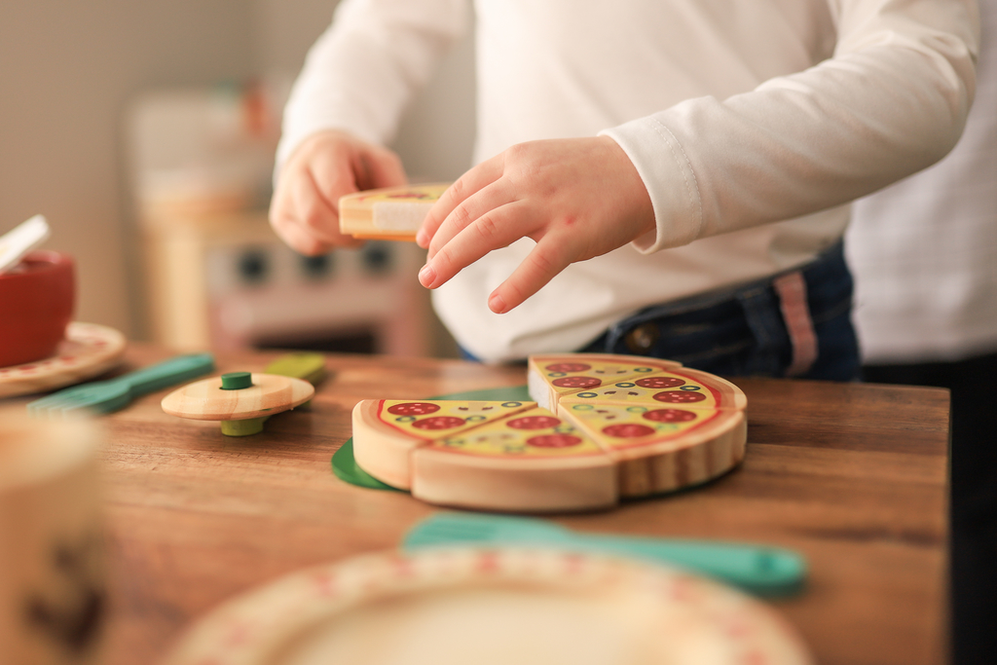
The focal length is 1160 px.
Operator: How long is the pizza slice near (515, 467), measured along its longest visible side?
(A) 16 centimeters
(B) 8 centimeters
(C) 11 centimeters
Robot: (B) 8 centimeters
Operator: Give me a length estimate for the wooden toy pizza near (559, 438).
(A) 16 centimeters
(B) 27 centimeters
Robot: (A) 16 centimeters
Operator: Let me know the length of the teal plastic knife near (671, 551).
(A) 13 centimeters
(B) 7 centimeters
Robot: (A) 13 centimeters
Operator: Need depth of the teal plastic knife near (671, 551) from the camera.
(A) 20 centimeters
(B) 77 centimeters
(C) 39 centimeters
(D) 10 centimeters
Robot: (C) 39 centimeters
